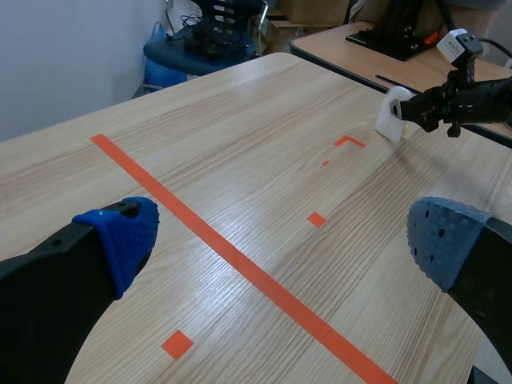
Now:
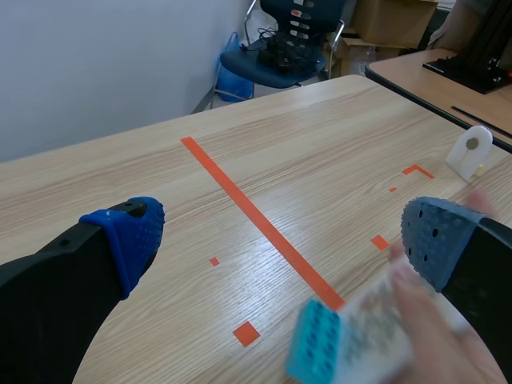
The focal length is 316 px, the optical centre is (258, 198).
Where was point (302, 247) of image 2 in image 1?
[235, 237]
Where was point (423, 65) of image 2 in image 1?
[346, 38]
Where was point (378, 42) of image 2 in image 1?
[305, 22]
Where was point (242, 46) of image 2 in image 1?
[166, 36]
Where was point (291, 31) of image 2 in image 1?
[216, 17]
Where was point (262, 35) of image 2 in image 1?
[186, 22]
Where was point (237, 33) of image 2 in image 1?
[160, 23]
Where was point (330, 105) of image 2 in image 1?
[256, 84]
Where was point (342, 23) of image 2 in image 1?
[266, 4]
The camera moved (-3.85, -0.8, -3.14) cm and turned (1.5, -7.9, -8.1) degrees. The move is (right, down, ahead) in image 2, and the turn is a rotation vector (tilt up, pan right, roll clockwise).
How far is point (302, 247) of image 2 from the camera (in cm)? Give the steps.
Same point in image 1: (235, 237)
Lens distortion: small
Corrected for the turn = (235, 237) rotated by (-1.5, 7.9, 8.1) degrees = (273, 245)
Shift in x = 273 - 302 = -29 px
Pixels from centre = 273 - 258 = 15 px
Depth = (focal length * move right - pixels from centre * move ahead) / shift = (316 * (-3.85) - 15 * (-3.14)) / (-29) = (-1216.6 - (-47.1)) / (-29) = -1169.5 / (-29) = 40.3 cm
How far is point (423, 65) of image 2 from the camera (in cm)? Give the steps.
Same point in image 1: (346, 38)
Lens distortion: small
Corrected for the turn = (346, 38) rotated by (-1.5, 7.9, 8.1) degrees = (416, 57)
Shift in y = 57 - 65 = -8 px, too small to triangulate
Depth: about 90.5 cm
